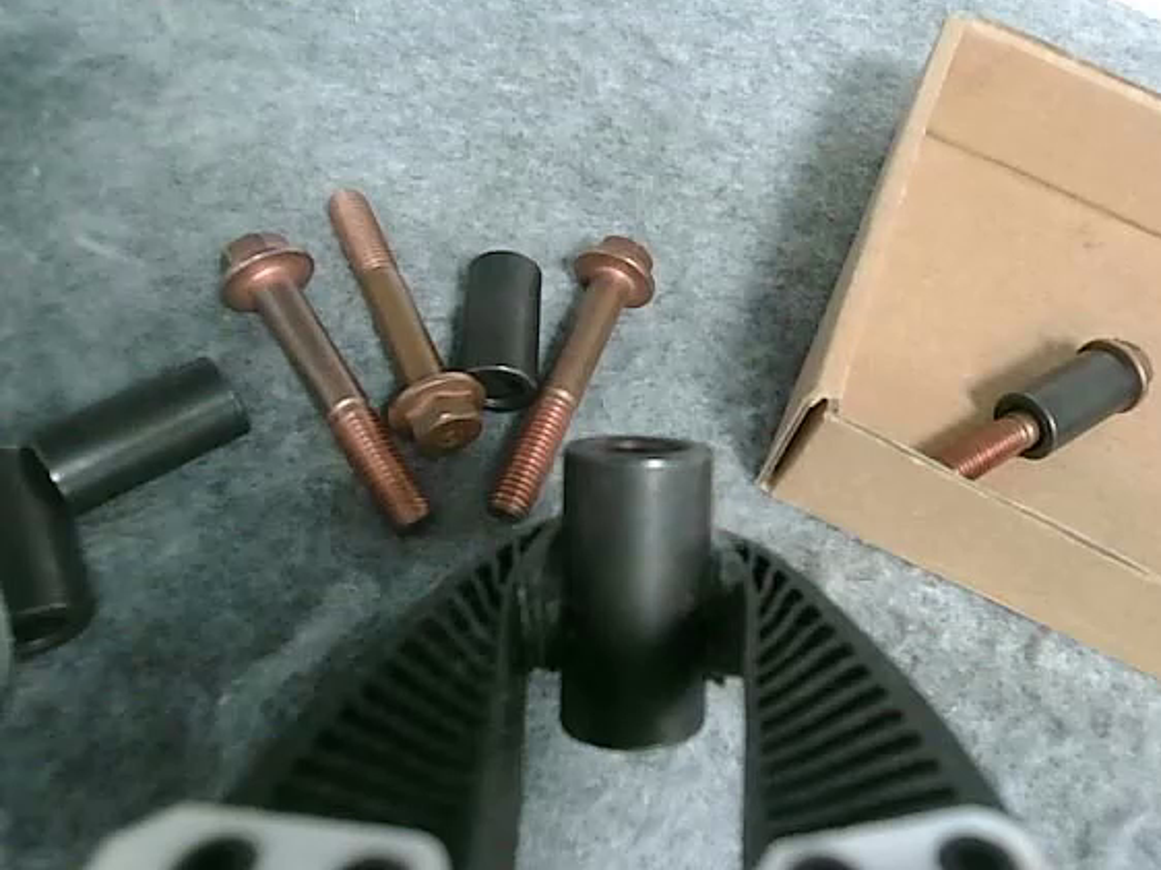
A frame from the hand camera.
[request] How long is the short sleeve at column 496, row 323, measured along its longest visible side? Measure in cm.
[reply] It's 3.7 centimetres long.
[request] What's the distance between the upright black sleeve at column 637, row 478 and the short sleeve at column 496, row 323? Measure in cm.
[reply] Approximately 9.8 centimetres.
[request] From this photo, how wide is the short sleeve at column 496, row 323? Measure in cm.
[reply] Maybe 1.9 centimetres.
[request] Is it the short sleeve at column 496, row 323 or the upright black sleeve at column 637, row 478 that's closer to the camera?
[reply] That would be the upright black sleeve.
